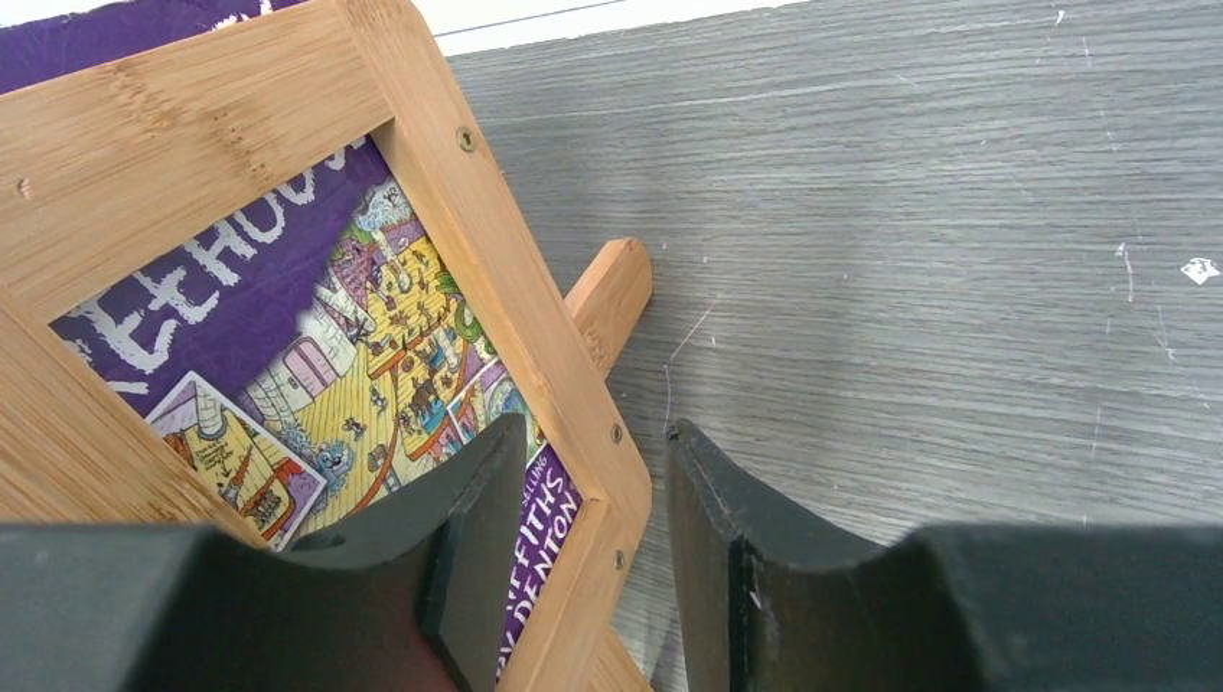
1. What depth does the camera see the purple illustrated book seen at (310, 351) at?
approximately 0.141 meters
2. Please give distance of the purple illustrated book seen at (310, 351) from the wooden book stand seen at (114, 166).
approximately 0.052 meters
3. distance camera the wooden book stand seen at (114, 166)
approximately 0.102 meters
